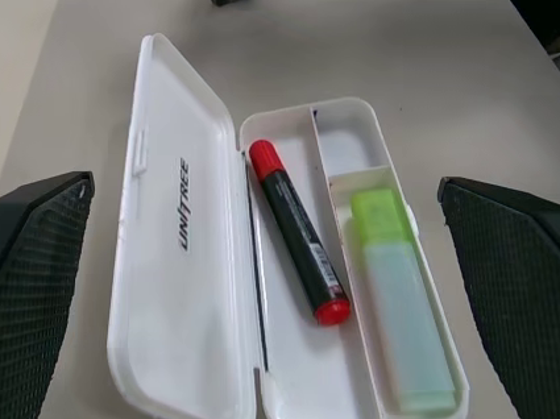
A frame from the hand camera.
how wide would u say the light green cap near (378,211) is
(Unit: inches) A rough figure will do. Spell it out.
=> One inch
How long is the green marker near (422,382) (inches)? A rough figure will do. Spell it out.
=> Four inches
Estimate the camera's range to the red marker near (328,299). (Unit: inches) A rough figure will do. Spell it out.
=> Nine inches
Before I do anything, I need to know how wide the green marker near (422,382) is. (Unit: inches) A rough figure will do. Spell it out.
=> One inch
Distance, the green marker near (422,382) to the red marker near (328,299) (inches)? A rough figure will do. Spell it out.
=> Two inches
